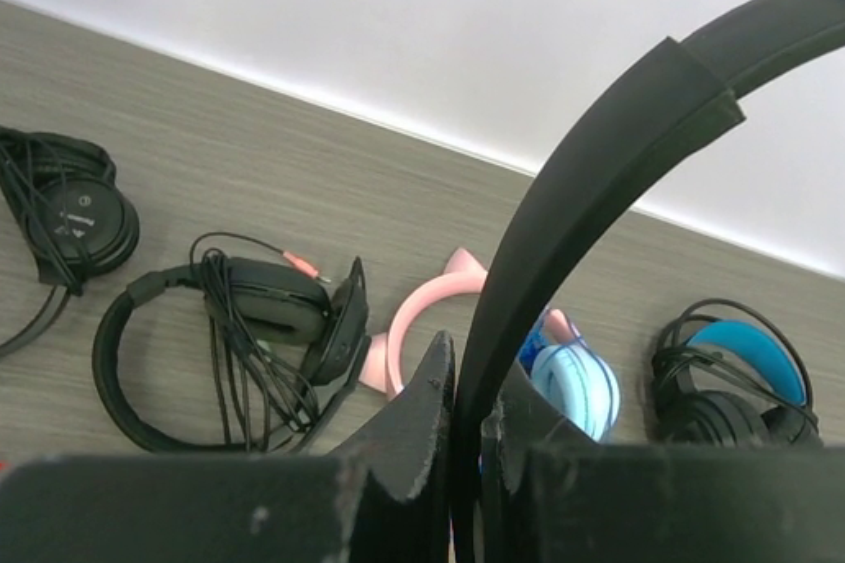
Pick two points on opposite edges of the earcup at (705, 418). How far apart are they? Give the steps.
True size ≈ 9.1 cm
Edges: (657, 418), (760, 418)
Size in pixels = 760 - 657 = 103 px
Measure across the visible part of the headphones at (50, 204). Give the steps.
True size ≈ 13.4 cm
Edges: (50, 133), (50, 324)
Size in pixels = 324 - 133 = 191 px
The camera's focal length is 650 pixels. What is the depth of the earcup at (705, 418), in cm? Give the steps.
Distance from the camera = focal length · true size / size in pixels = 650 · 9.1 / 103 = 57.4 cm
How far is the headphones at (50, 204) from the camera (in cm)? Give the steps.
Distance from the camera = focal length · true size / size in pixels = 650 · 13.4 / 191 = 45.6 cm
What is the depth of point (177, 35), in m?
0.58
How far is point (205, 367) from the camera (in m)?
0.48
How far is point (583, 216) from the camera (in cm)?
7.7
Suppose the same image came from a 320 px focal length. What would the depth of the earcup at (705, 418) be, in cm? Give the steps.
Distance from the camera = focal length · true size / size in pixels = 320 · 9.1 / 103 = 28.3 cm
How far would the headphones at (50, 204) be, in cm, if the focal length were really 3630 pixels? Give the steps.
Distance from the camera = focal length · true size / size in pixels = 3630 · 13.4 / 191 = 254.7 cm
